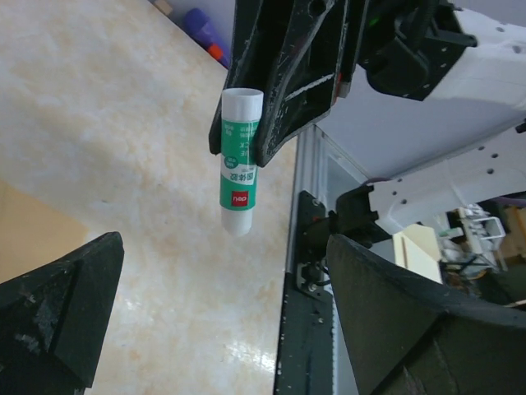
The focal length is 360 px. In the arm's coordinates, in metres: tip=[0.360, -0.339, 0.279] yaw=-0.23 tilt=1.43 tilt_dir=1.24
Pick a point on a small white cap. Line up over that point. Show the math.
Small white cap: at (237, 220)
Going straight down, the gripper lands at: (57, 330)
Error right in the picture ≈ 0.025 m
Error up in the picture ≈ 0.028 m
Picture right, in the arm's axes = (cos(yaw), sin(yaw)) = (cos(-0.23), sin(-0.23)) = (0.974, -0.228)
Picture up, in the arm's axes = (-sin(yaw), cos(yaw)) = (0.228, 0.974)
Move = error right · picture right + error up · picture up = 0.025 · (0.974, -0.228) + 0.028 · (0.228, 0.974) = (0.031, 0.022) m
Goal = tip + move = (0.360, -0.339) + (0.031, 0.022) = (0.391, -0.317) m
Length of the move = √(0.031² + 0.022²) = 0.038 m
Lined up already (within 0.02 m)? 0.038 ≥ 0.02, so no
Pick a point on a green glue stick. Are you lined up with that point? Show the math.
Green glue stick: at (241, 99)
Going straight down, the gripper lands at: (57, 330)
Error right in the picture ≈ -0.006 m (measured in the arm's xy plane; from this camera angle, the point appears right of the landing spot)
Error up in the picture ≈ 0.061 m
Picture right, in the arm's axes = (cos(yaw), sin(yaw)) = (cos(-0.23), sin(-0.23)) = (0.974, -0.228)
Picture up, in the arm's axes = (-sin(yaw), cos(yaw)) = (0.228, 0.974)
Move = error right · picture right + error up · picture up = -0.006 · (0.974, -0.228) + 0.061 · (0.228, 0.974) = (0.008, 0.061) m
Goal = tip + move = (0.360, -0.339) + (0.008, 0.061) = (0.368, -0.278) m
Length of the move = √(0.008² + 0.061²) = 0.062 m
Lined up (within 0.02 m)? 0.062 ≥ 0.02, so no
